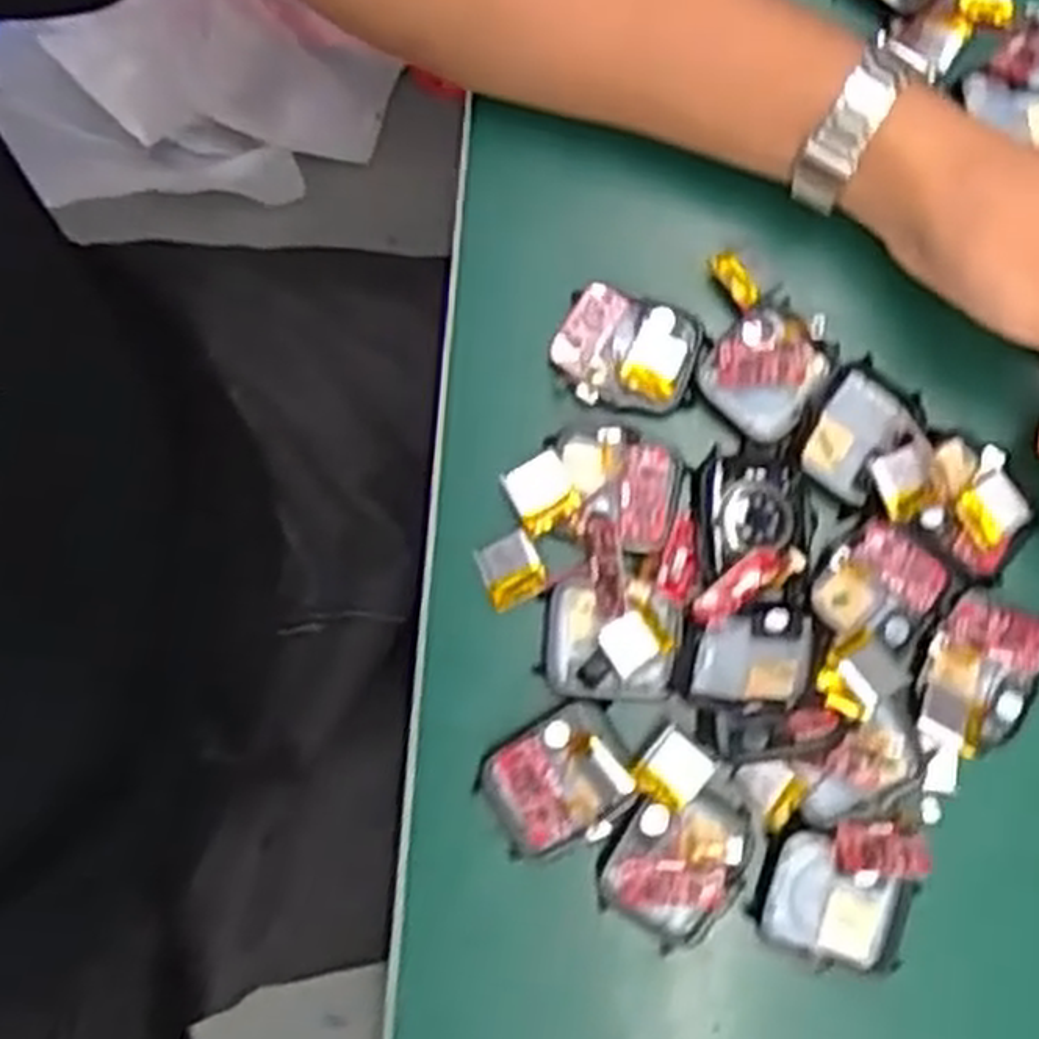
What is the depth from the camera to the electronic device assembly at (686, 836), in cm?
36.9
